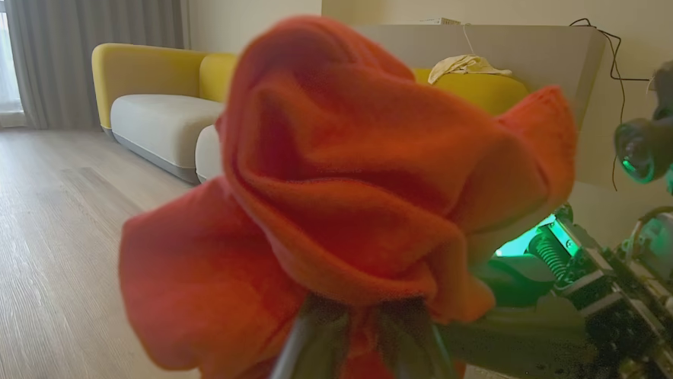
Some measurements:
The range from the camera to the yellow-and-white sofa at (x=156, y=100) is 2.19 m.
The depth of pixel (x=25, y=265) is 1.15 m.
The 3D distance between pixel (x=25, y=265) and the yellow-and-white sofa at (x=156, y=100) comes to 1.27 m.
